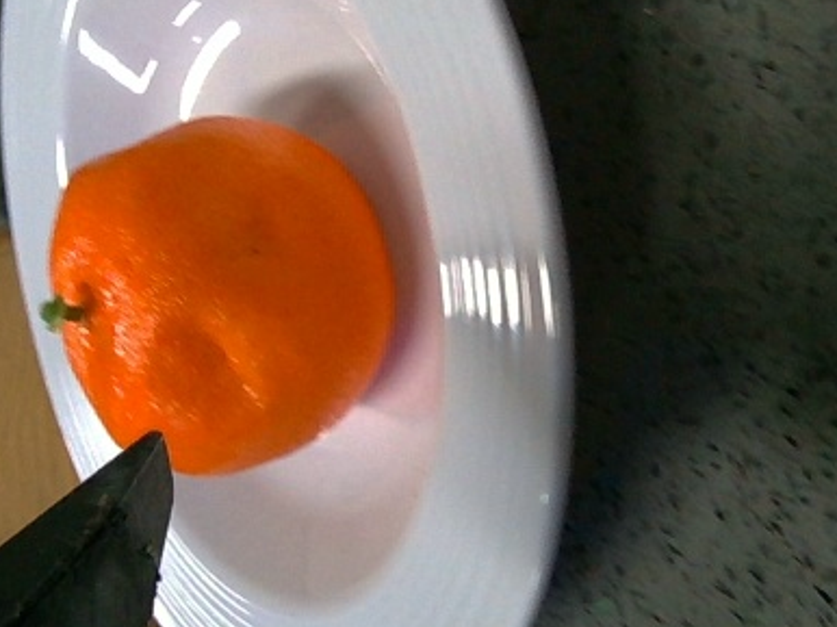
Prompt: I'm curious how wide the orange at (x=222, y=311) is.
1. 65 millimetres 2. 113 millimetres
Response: 1.

